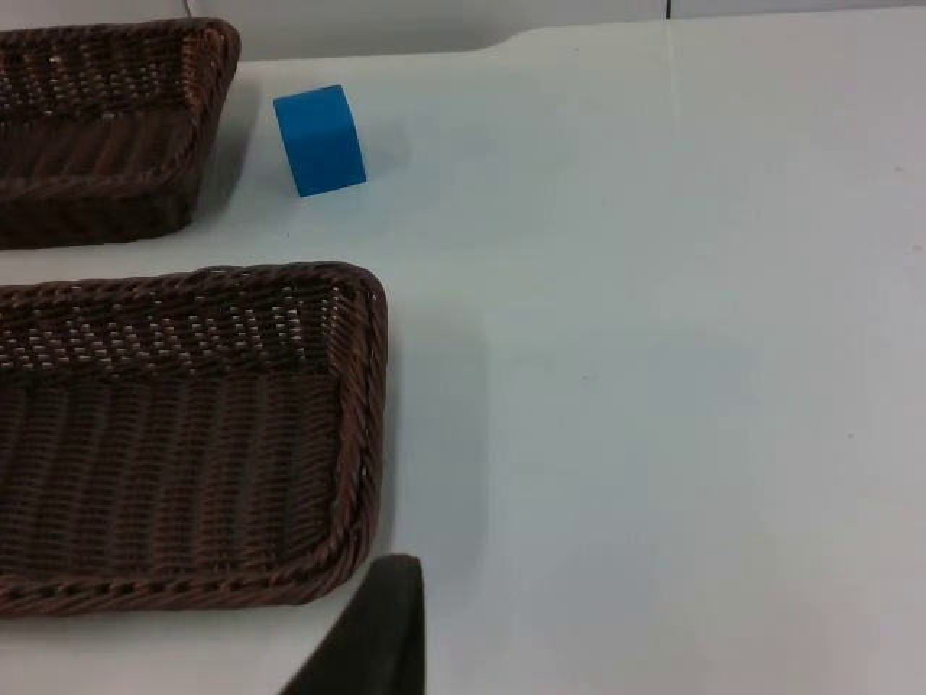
- the blue cube est. width: 1.9 inches
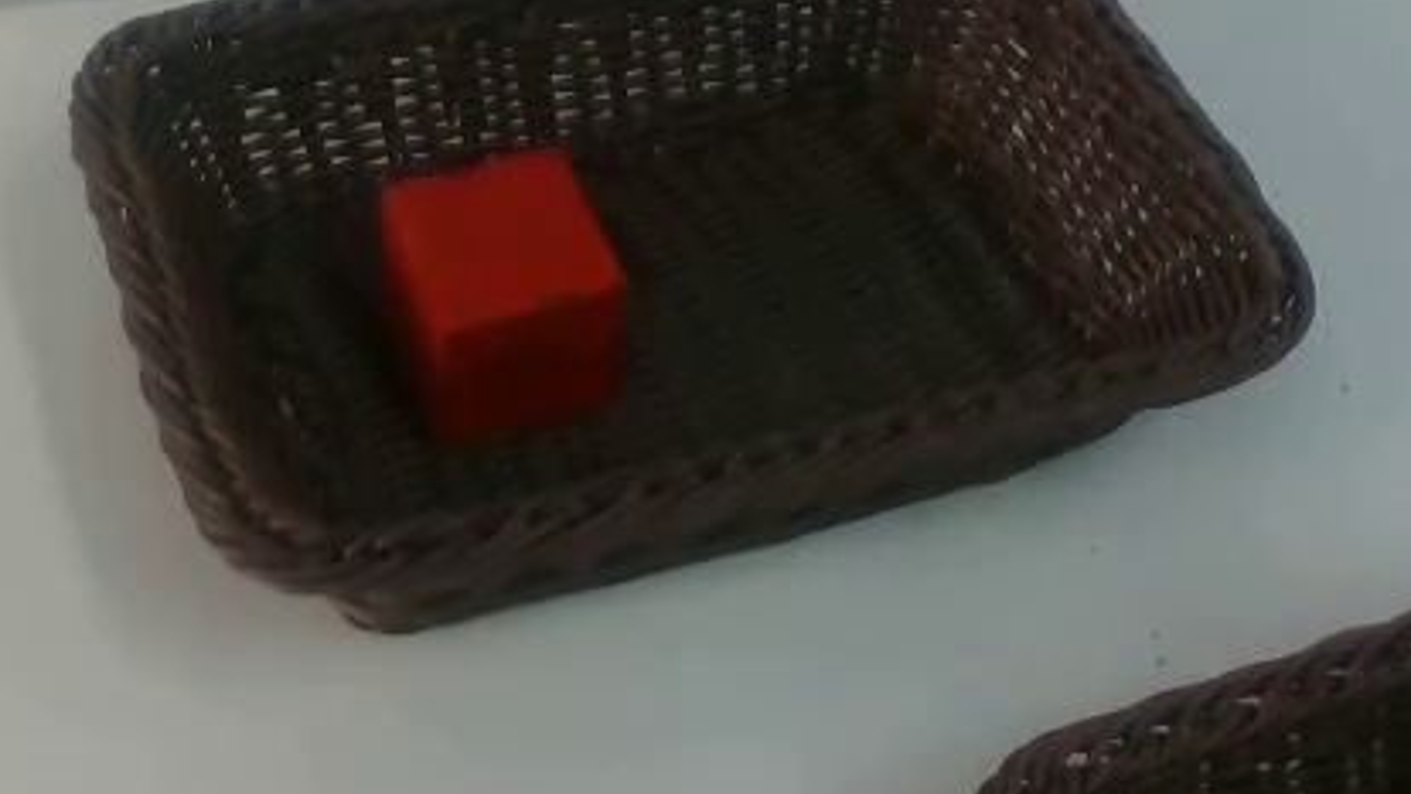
- the red cube est. width: 2.3 inches
